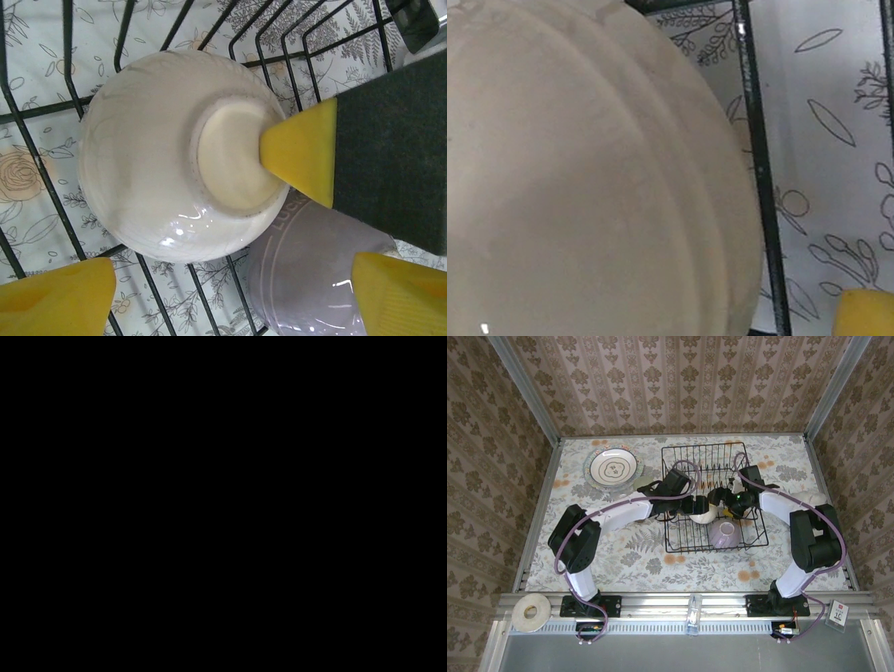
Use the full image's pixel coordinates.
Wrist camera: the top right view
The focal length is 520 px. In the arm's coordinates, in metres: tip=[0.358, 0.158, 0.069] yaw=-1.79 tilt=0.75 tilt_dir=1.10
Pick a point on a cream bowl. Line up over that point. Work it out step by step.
Cream bowl: at (529, 226)
Going straight down, the gripper lands at: (606, 317)
Error right in the picture: about -0.004 m
Error up in the picture: about 0.022 m
Picture right, in the arm's axes = (cos(yaw), sin(yaw)) = (cos(-1.79), sin(-1.79)) = (-0.217, -0.976)
Picture up, in the arm's axes = (-sin(yaw), cos(yaw)) = (0.976, -0.217)
Move = error right * picture right + error up * picture up = -0.004 * (-0.217, -0.976) + 0.022 * (0.976, -0.217) = (0.022, -0.001) m
New position = tip + move = (0.358, 0.158) + (0.022, -0.001) = (0.380, 0.157) m
Length of the move = sqrt(0.022^2 + (-0.001)^2) = 0.022 m
Lined up already (within 0.02 m)? 0.022 >= 0.02, so no
